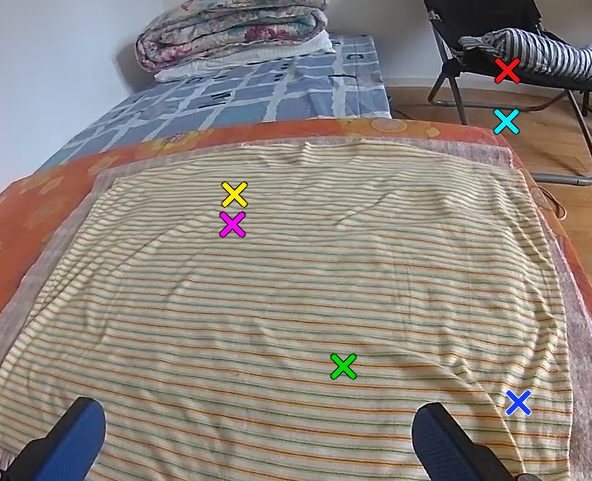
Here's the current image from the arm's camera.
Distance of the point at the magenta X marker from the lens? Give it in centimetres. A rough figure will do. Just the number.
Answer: 41
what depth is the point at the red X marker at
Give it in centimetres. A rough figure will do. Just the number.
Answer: 76
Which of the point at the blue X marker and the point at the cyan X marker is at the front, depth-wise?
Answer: point at the blue X marker
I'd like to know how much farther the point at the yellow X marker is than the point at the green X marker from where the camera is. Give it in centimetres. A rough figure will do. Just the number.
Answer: 20
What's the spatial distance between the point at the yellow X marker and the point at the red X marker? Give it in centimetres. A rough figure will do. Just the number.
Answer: 79
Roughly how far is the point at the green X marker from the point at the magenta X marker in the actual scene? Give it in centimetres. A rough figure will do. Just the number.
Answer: 21
